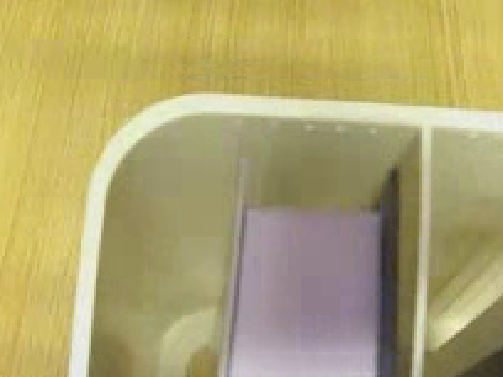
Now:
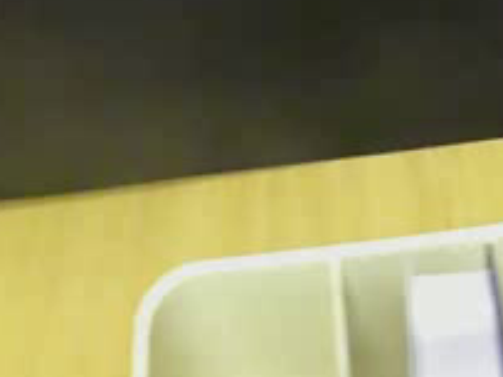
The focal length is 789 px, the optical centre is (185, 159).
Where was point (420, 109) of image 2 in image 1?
out of view
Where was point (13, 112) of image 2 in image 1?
out of view
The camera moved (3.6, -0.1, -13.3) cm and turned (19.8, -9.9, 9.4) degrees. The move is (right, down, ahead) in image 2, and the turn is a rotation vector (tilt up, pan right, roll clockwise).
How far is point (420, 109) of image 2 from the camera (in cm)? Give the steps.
In image 1: out of view, so can't triangulate
Depth ≈ 50.1 cm
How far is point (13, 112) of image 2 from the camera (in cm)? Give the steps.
In image 1: out of view, so can't triangulate
Depth ≈ 51.3 cm
